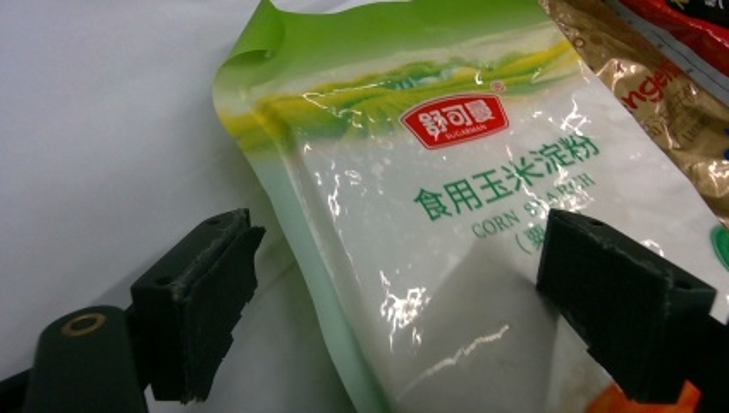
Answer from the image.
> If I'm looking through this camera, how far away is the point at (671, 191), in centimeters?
Around 12.6 cm.
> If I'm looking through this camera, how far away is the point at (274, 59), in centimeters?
Around 12.3 cm.
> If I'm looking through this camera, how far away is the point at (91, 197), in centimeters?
Around 11.1 cm.
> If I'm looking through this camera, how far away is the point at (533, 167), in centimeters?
Around 12.4 cm.
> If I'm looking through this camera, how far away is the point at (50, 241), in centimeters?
Around 10.3 cm.
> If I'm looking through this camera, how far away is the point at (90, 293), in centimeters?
Around 10.0 cm.
